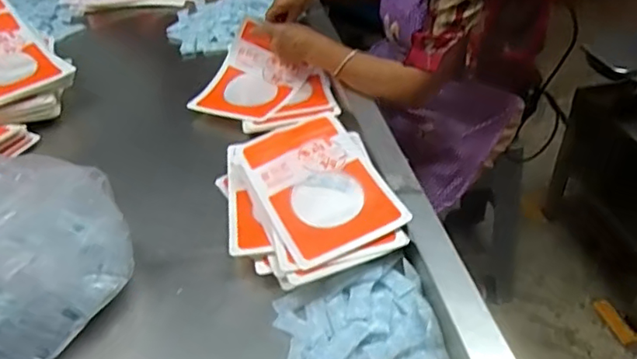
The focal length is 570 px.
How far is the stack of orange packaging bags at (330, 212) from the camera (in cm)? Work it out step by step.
Edge pixels: (230, 252), (394, 193)
Actual size: about 25.4 cm
Size in pixels = sqrt((394 - 230)^2 + (252 - 193)^2) = 174 px
Depth = focal length * actual size / size in pixels = 570 * 25.4 / 174 = 83.2 cm
